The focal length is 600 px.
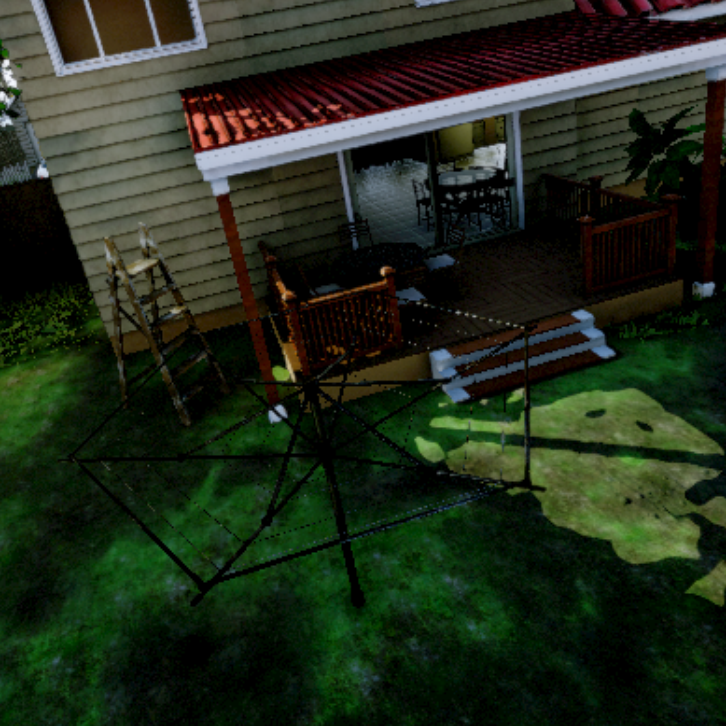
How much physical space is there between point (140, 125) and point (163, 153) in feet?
1.54

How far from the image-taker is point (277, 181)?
8.62 m

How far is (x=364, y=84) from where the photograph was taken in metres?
6.53

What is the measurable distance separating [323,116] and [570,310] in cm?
384

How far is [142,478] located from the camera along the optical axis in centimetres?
638

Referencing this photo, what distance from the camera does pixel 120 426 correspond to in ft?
24.1

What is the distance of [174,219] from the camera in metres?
8.42

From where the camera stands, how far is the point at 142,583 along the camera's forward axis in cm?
516

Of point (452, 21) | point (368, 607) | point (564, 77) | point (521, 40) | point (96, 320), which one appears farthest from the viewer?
point (96, 320)

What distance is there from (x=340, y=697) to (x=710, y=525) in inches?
119

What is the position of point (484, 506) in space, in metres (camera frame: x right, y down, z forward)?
(1.02, 1.20, 5.37)

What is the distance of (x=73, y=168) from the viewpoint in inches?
304

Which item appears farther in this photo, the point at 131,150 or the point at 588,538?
the point at 131,150

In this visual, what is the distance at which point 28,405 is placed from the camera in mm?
8171

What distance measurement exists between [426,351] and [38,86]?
6.04m

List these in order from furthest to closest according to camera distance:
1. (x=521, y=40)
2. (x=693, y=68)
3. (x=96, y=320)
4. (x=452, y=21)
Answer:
1. (x=96, y=320)
2. (x=452, y=21)
3. (x=521, y=40)
4. (x=693, y=68)

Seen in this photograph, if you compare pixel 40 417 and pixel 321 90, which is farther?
pixel 40 417

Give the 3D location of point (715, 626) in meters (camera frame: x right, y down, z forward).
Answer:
(2.24, 1.66, 4.21)

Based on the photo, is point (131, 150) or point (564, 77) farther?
point (131, 150)

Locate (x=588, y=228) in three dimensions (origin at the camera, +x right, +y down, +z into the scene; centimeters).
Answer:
(266, -162, 715)

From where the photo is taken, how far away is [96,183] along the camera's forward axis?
789 centimetres

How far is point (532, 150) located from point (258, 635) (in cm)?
815

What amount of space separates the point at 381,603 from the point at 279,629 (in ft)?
2.55
